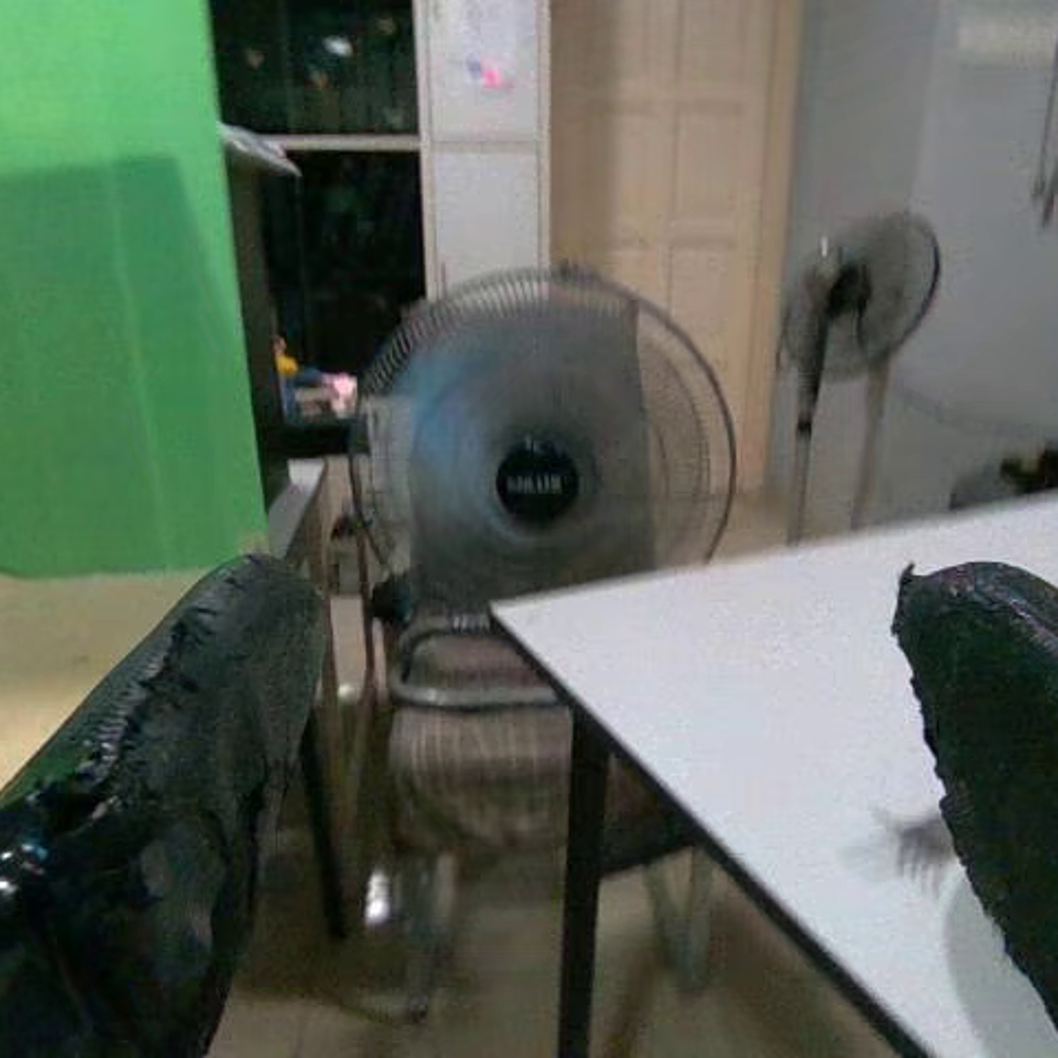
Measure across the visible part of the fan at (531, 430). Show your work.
Actual size ≈ 42.8 cm
Endpoints: (353, 471), (717, 389)
Size in the image = √((717 − 353)² + (471 − 389)²) = 373 px
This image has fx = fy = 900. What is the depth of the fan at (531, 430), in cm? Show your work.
Distance from the camera = focal length × actual size / size in the image = 900 × 42.8 / 373 = 103.3 cm
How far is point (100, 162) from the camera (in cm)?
65.6
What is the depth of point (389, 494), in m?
1.028
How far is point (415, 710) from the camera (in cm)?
100.6
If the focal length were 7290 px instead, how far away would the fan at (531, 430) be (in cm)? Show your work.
Distance from the camera = focal length × actual size / size in the image = 7290 × 42.8 / 373 = 836.5 cm
